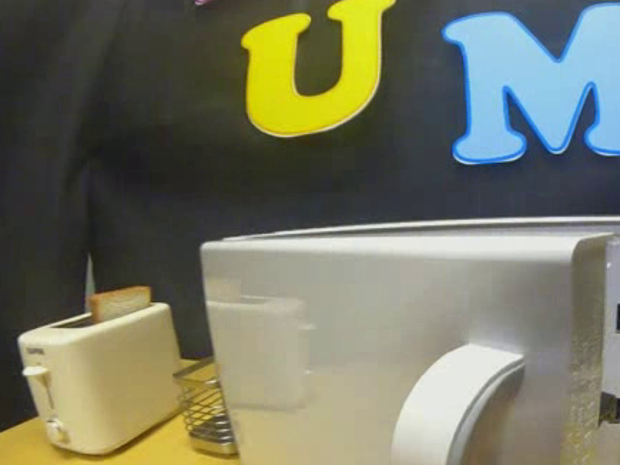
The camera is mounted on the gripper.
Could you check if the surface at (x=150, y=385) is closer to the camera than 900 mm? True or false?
True.

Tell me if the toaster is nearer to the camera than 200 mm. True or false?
False.

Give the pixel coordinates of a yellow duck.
There isn't a yellow duck in this view.

